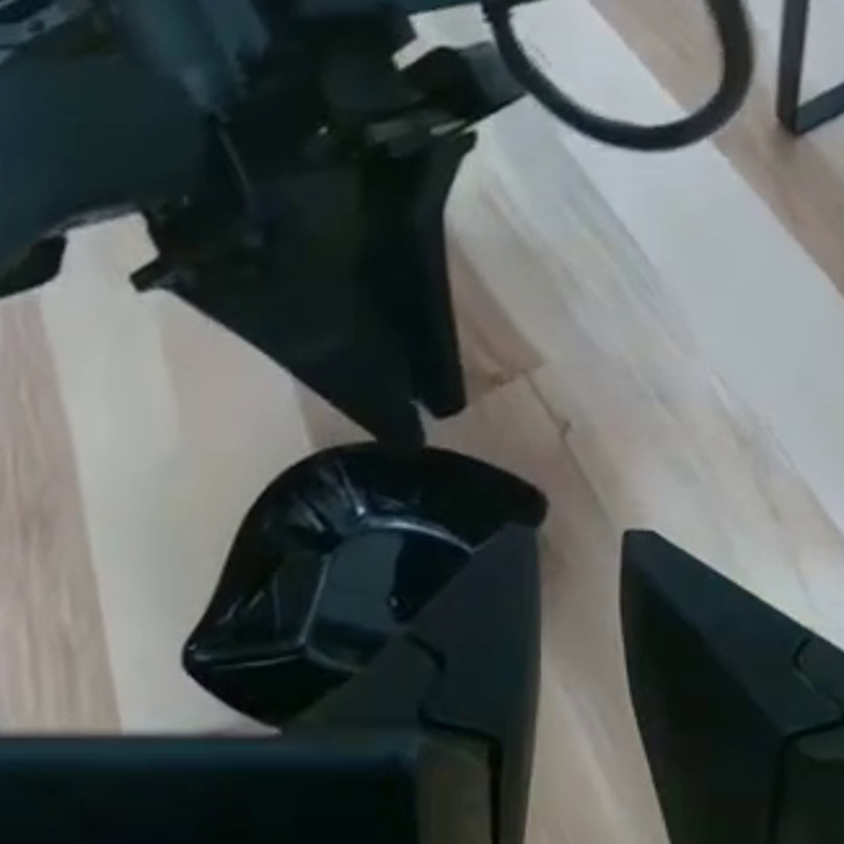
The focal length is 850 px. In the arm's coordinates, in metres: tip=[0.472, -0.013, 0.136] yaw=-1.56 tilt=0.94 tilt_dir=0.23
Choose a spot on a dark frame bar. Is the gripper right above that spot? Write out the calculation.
Dark frame bar: at (801, 115)
Where the gripper would land: (684, 744)
Error right in the image ≈ 0.064 m
Error up in the image ≈ 0.204 m
Image right, in the arm's axes = (cos(yaw), sin(yaw)) = (cos(-1.56), sin(-1.56)) = (0.011, -1.000)
Image up, in the arm's axes = (-sin(yaw), cos(yaw)) = (1.000, 0.011)
Move = error right × image right + error up × image up = 0.064 × (0.011, -1.000) + 0.204 × (1.000, 0.011) = (0.205, -0.062) m
New position = tip + move = (0.472, -0.013) + (0.205, -0.062) = (0.677, -0.075) m
Length of the move = √(0.205² + (-0.062)²) = 0.214 m
Lined up (within 0.02 m)? 0.214 ≥ 0.02, so no
